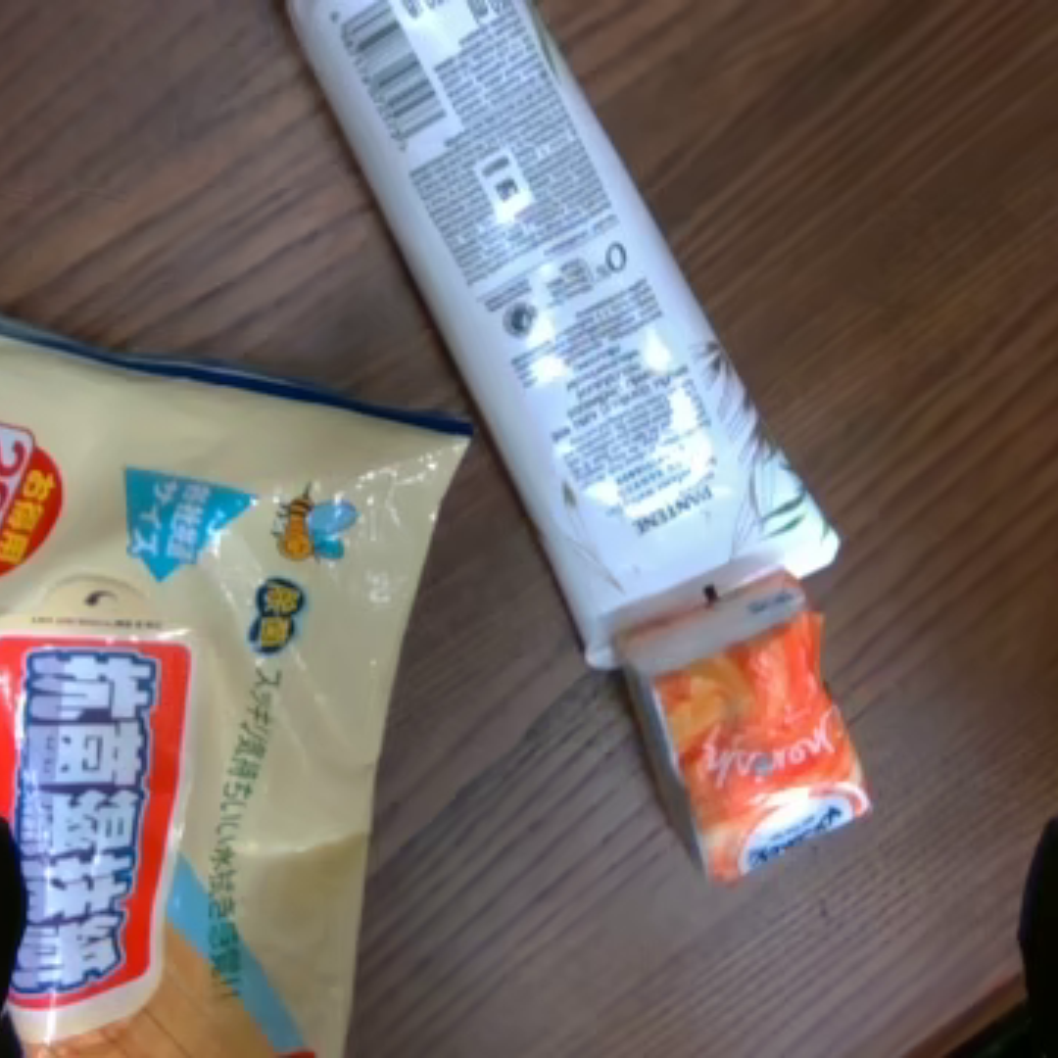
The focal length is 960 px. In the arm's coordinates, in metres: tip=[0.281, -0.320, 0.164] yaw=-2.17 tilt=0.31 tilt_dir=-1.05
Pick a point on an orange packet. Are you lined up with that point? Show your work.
Orange packet: pixel (742, 718)
Spot straight below the gripper: (422, 578)
Error right in the picture: about 0.081 m
Error up in the picture: about -0.039 m
Picture right, in the arm's axes = (cos(yaw), sin(yaw)) = (cos(-2.17), sin(-2.17)) = (-0.564, -0.826)
Picture up, in the arm's axes = (-sin(yaw), cos(yaw)) = (0.826, -0.564)
Move = error right * picture right + error up * picture up = 0.081 * (-0.564, -0.826) + (-0.039) * (0.826, -0.564) = (-0.078, -0.045) m
Target = tip + move = (0.281, -0.320) + (-0.078, -0.045) = (0.203, -0.365) m
Length of the move = sqrt((-0.078)^2 + (-0.045)^2) = 0.090 m
Lined up (within 0.02 m)? 0.090 >= 0.02, so no
